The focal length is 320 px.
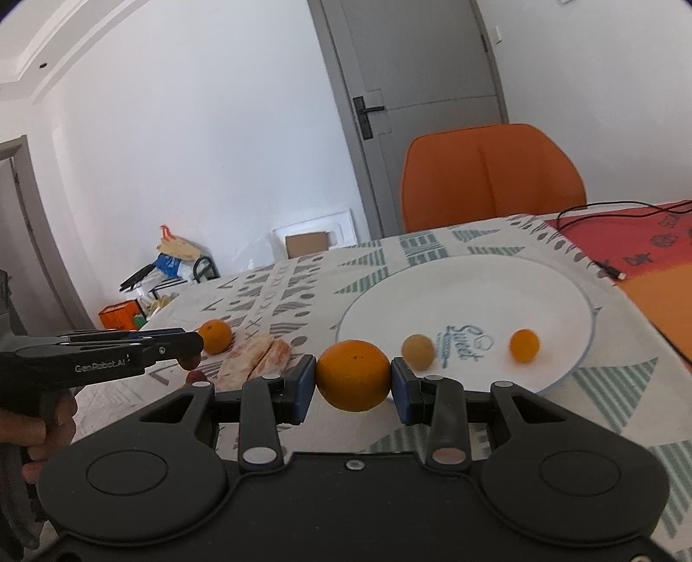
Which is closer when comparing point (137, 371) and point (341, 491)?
point (341, 491)

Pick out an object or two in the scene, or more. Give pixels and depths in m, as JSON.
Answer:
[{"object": "peeled pomelo", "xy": [255, 361], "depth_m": 0.294}, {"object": "plate", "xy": [472, 285], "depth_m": 0.306}, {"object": "orange", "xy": [354, 375], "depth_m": 0.122}]

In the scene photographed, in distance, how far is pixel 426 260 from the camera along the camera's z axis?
0.42m

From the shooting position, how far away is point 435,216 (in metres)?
0.70

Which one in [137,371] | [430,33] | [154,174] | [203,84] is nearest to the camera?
[137,371]

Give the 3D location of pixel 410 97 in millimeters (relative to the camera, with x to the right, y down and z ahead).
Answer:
(281, -968, 1431)

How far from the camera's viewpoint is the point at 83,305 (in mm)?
1957

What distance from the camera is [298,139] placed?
157.6 cm

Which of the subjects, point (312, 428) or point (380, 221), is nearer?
point (312, 428)

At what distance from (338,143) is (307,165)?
8.08 inches

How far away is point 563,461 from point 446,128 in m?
1.73

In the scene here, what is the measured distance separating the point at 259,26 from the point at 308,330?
70.81 inches

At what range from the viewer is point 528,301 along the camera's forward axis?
0.26 meters

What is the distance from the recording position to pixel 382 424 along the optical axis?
0.687 ft

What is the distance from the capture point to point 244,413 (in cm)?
7.3

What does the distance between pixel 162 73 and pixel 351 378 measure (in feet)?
7.13

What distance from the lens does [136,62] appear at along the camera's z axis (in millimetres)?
1326

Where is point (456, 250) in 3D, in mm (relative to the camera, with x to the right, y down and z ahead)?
(137, -50, 424)
